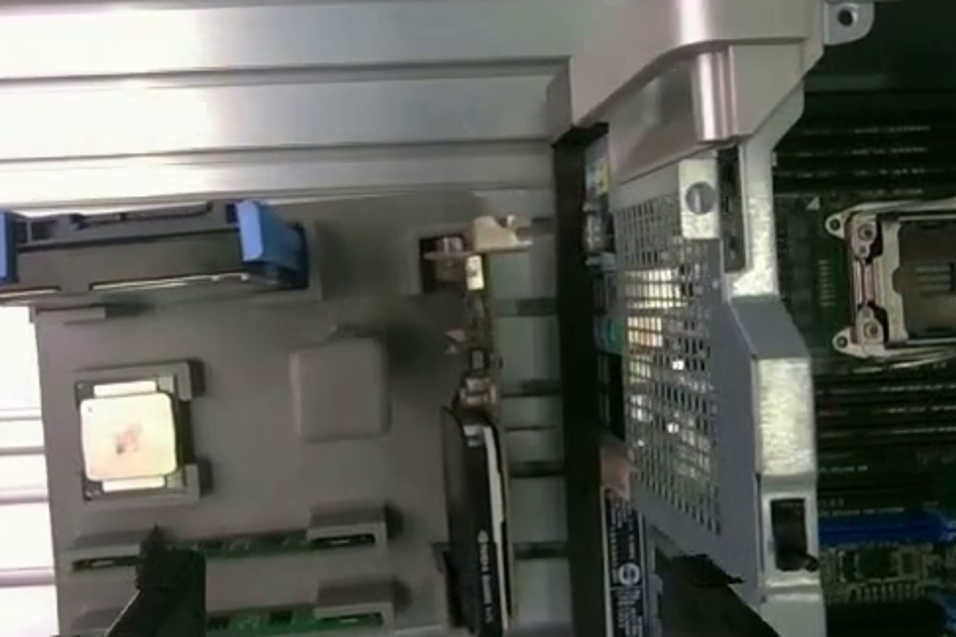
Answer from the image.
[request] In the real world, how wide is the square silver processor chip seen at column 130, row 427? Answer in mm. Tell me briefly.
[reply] Approximately 42 mm.
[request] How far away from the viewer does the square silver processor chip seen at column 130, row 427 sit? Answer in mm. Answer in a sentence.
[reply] That's 355 mm.
